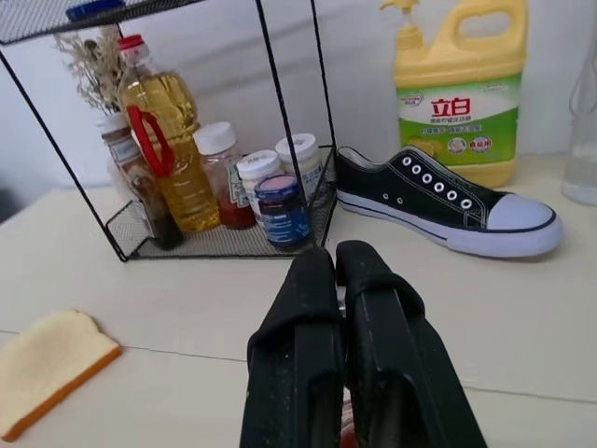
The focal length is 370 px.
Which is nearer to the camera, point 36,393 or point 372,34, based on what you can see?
point 36,393

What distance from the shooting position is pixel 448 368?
0.060 meters

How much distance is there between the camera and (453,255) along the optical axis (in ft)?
1.270

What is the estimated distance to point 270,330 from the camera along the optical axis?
0.065 metres

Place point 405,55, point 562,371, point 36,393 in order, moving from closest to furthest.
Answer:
point 562,371 < point 36,393 < point 405,55

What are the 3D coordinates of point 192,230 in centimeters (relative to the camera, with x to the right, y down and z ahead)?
(-14.6, 0.7, 53.2)

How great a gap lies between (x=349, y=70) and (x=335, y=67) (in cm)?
2.0

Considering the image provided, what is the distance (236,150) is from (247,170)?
1.60 inches

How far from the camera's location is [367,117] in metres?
0.539

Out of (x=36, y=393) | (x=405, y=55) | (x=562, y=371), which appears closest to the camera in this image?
(x=562, y=371)

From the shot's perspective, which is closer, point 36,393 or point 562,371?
point 562,371

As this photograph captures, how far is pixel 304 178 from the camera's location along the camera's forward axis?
48.1 cm

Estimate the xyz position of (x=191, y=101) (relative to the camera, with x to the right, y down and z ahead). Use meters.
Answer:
(-0.133, -0.161, 0.478)

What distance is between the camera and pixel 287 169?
0.471 metres

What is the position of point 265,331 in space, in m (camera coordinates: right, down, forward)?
(-0.005, 0.019, 0.065)

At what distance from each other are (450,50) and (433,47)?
0.74 inches

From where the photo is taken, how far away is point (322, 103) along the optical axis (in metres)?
0.544

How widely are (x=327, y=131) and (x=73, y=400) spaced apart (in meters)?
0.460

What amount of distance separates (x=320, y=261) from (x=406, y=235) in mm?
369

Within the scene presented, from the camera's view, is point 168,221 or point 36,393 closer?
point 36,393

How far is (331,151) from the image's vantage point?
512 millimetres

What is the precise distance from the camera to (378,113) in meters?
0.532

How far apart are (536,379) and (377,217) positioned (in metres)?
0.251
